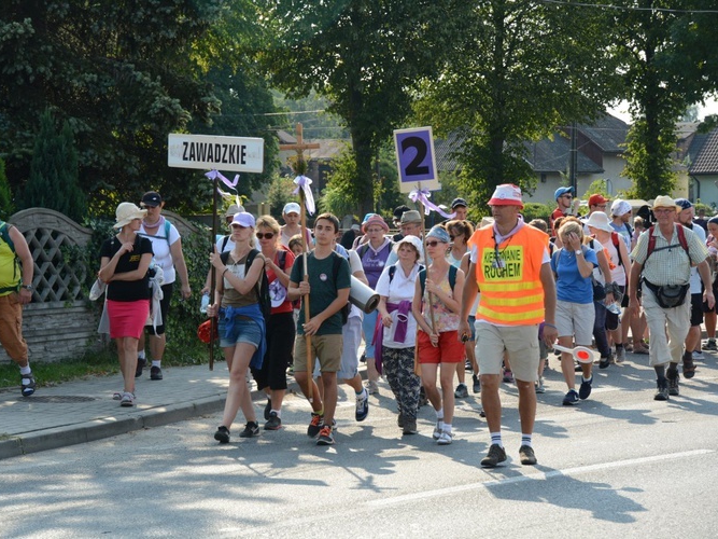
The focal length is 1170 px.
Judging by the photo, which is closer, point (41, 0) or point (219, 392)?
point (219, 392)

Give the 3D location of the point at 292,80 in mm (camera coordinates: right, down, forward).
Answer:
(-2392, -6769, 41727)

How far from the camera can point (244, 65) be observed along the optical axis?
143 ft

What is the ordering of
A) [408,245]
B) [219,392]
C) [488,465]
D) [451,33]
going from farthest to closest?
1. [451,33]
2. [219,392]
3. [408,245]
4. [488,465]

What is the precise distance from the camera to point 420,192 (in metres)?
11.2

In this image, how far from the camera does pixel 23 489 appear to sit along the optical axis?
25.8 feet

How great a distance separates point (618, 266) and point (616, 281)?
0.23 meters

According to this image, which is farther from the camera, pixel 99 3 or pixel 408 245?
pixel 99 3

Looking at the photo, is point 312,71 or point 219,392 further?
point 312,71

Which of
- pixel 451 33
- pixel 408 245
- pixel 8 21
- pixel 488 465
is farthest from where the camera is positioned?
pixel 451 33

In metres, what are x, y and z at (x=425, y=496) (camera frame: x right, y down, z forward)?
(0.42, 1.43, 7.37)

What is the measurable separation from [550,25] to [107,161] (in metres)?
30.7

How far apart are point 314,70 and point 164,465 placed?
33.3 meters

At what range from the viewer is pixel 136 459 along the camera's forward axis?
9.02 metres

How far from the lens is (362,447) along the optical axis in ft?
31.2

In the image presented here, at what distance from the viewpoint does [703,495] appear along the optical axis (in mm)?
7285

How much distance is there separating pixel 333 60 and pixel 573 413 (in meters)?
30.5

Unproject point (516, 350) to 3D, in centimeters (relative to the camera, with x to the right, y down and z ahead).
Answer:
(114, 59, 846)

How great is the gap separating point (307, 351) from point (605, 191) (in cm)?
5992

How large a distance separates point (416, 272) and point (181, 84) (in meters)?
9.08

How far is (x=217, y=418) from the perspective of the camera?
37.1 feet

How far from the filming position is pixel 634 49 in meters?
46.7

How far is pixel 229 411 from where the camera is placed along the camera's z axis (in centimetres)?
961
